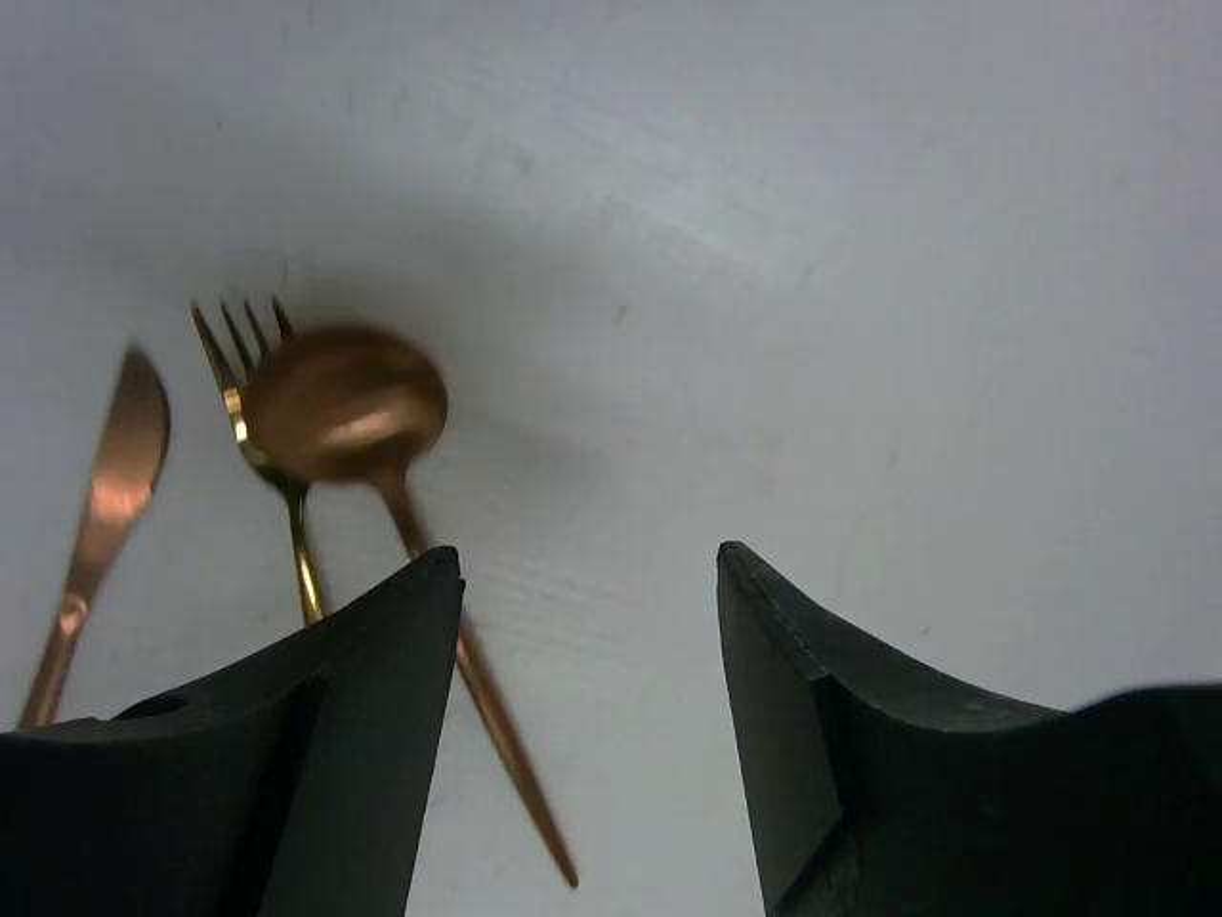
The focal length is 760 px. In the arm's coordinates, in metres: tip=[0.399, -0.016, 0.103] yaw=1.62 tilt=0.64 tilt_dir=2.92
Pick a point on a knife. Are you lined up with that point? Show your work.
Knife: at (128, 457)
Going straight down, the gripper lands at: (547, 465)
Offset right in the picture ≈ -0.112 m
Offset up in the picture ≈ 0.010 m
Picture right, in the arm's axes = (cos(yaw), sin(yaw)) = (cos(1.62), sin(1.62)) = (-0.049, 0.999)
Picture up, in the arm's axes = (-sin(yaw), cos(yaw)) = (-0.999, -0.049)
Move = offset right × picture right + offset up × picture up = -0.112 × (-0.049, 0.999) + 0.010 × (-0.999, -0.049) = (-0.005, -0.112) m
Target = tip + move = (0.399, -0.016) + (-0.005, -0.112) = (0.394, -0.128) m
Distance to move = √((-0.005)² + (-0.112)²) = 0.112 m
Lined up (within 0.02 m)? 0.112 ≥ 0.02, so no
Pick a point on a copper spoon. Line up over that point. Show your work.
Copper spoon: at (346, 405)
Going straight down, the gripper lands at: (547, 465)
Offset right in the picture ≈ -0.051 m
Offset up in the picture ≈ 0.024 m
Picture right, in the arm's axes = (cos(yaw), sin(yaw)) = (cos(1.62), sin(1.62)) = (-0.049, 0.999)
Picture up, in the arm's axes = (-sin(yaw), cos(yaw)) = (-0.999, -0.049)
Move = offset right × picture right + offset up × picture up = -0.051 × (-0.049, 0.999) + 0.024 × (-0.999, -0.049) = (-0.021, -0.052) m
Target = tip + move = (0.399, -0.016) + (-0.021, -0.052) = (0.378, -0.068) m
Distance to move = √((-0.021)² + (-0.052)²) = 0.056 m
Lined up to begin with (within 0.02 m)? 0.056 ≥ 0.02, so no
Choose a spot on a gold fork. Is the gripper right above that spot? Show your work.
Gold fork: at (291, 488)
Going straight down, the gripper lands at: (547, 465)
Offset right in the picture ≈ -0.071 m
Offset up in the picture ≈ -0.002 m
Picture right, in the arm's axes = (cos(yaw), sin(yaw)) = (cos(1.62), sin(1.62)) = (-0.049, 0.999)
Picture up, in the arm's axes = (-sin(yaw), cos(yaw)) = (-0.999, -0.049)
Move = offset right × picture right + offset up × picture up = -0.071 × (-0.049, 0.999) + (-0.002) × (-0.999, -0.049) = (0.005, -0.071) m
Target = tip + move = (0.399, -0.016) + (0.005, -0.071) = (0.404, -0.087) m
Distance to move = √(0.005² + (-0.071)²) = 0.071 m
Lined up (within 0.02 m)? 0.071 ≥ 0.02, so no
